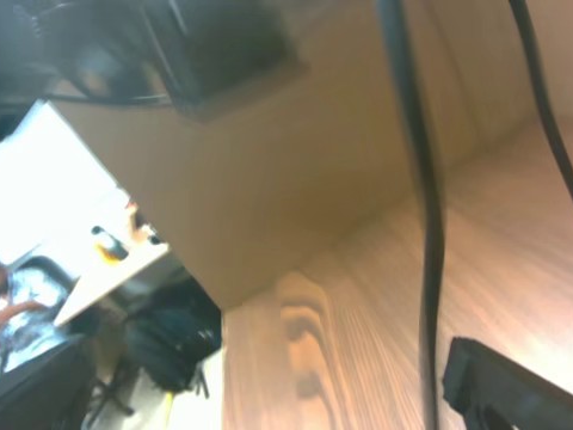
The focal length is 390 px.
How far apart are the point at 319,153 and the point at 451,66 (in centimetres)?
29.4

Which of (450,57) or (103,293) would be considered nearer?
(450,57)

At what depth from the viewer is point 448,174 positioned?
0.788m

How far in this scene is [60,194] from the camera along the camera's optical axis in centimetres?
219.7

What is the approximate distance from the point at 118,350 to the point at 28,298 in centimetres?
67.0

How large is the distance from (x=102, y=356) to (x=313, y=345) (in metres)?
2.395

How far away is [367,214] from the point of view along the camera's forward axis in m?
0.838

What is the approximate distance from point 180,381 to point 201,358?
15.9cm

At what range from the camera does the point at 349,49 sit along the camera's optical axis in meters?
0.693

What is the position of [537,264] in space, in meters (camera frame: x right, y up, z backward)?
(0.330, -0.065, -0.514)

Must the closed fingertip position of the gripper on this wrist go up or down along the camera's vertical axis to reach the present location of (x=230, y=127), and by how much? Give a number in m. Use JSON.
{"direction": "up", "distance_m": 0.198}

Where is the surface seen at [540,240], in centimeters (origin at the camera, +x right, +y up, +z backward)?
(35.0, -3.5, -54.0)

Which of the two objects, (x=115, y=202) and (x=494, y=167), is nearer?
(x=494, y=167)

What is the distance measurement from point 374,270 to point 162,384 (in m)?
1.922

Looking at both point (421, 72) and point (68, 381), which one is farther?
point (421, 72)

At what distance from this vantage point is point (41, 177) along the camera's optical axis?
2.145 metres

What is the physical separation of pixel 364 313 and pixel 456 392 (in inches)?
21.79

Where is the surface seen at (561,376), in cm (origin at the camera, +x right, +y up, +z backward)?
(28.0, -16.5, -39.9)

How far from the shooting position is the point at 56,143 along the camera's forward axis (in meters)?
2.081

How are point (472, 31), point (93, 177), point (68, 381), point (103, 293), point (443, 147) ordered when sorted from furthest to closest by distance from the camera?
point (93, 177)
point (103, 293)
point (443, 147)
point (472, 31)
point (68, 381)

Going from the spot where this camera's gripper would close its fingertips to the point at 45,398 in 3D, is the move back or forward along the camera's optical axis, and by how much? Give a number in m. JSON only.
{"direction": "back", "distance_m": 0.022}

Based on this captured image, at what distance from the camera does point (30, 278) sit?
2271 millimetres

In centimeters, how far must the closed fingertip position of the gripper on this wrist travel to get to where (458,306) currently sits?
50.6

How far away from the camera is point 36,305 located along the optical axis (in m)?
2.136

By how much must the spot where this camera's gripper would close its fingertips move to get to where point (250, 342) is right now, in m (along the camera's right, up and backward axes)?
(-0.068, -0.209, -0.647)

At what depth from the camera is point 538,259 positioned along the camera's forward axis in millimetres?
518

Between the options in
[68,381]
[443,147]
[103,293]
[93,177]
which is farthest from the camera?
[93,177]
